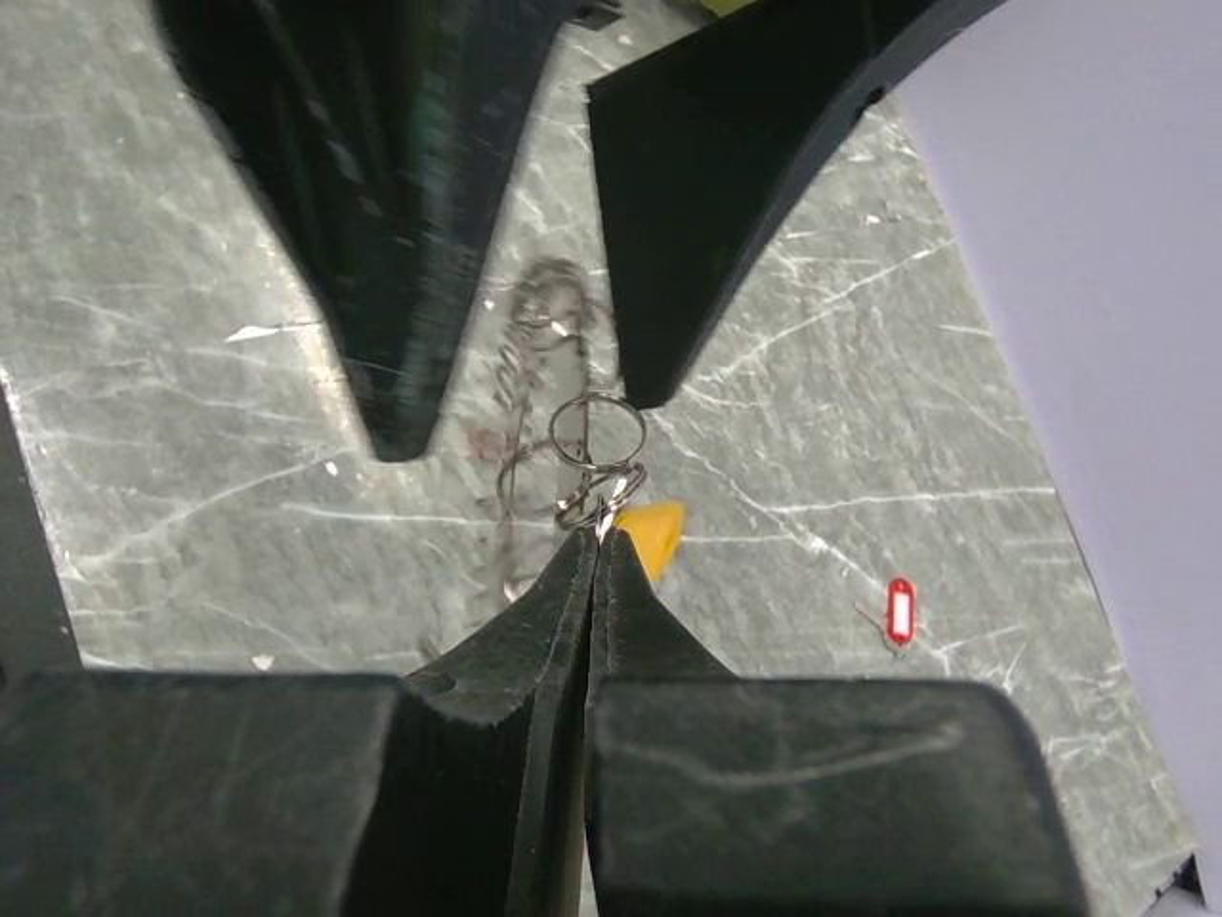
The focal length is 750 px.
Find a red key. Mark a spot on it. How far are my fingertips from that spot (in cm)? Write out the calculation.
Where the fingertips would meet: at (598, 548), depth ≈ 14.9 cm
Red key: at (900, 612), depth ≈ 55.6 cm
Ahead = object depth - fingertip depth = 55.6 - 14.9 = 40.7 cm
Right of the fingertips ≈ 21.0 cm
Down from the fingertips ≈ 9.9 cm
Straight-line distance = sqrt(ahead^2 + right^2 + down^2) = sqrt(40.7^2 + 21.0^2 + 9.9^2) = 46.9 cm
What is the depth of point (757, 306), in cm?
56.9
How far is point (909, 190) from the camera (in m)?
0.672
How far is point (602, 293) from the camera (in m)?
0.514
